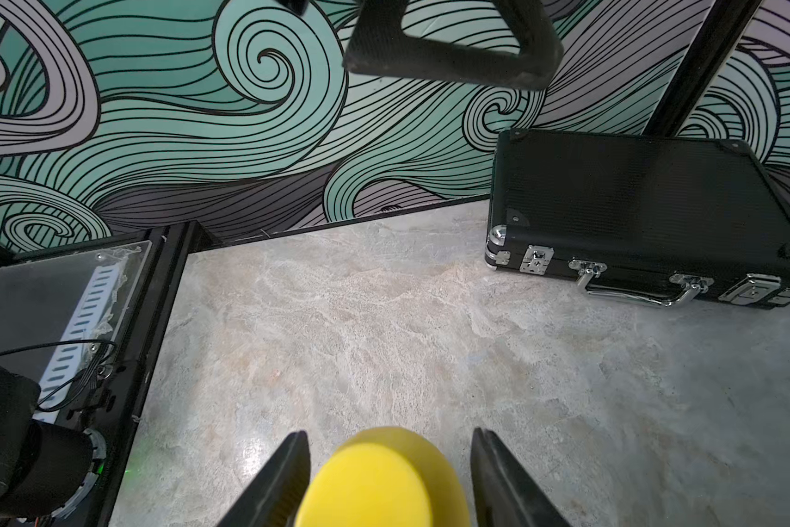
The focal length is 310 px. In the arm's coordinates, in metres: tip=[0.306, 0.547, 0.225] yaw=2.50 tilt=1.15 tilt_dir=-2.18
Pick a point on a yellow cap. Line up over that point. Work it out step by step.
Yellow cap: at (384, 492)
Where the gripper would land: (386, 449)
Offset right in the image ~ 0.001 m
Offset up in the image ~ -0.013 m
Image right, in the arm's axes = (cos(yaw), sin(yaw)) = (cos(2.50), sin(2.50)) = (-0.801, 0.598)
Image up, in the arm's axes = (-sin(yaw), cos(yaw)) = (-0.598, -0.801)
Move = offset right * image right + offset up * image up = 0.001 * (-0.801, 0.598) + (-0.013) * (-0.598, -0.801) = (0.007, 0.011) m
Target = tip + move = (0.306, 0.547) + (0.007, 0.011) = (0.313, 0.558) m
Distance to move = sqrt(0.007**2 + 0.011**2) = 0.013 m
Lined up before the move (within 0.02 m)? 0.013 < 0.02, so yes
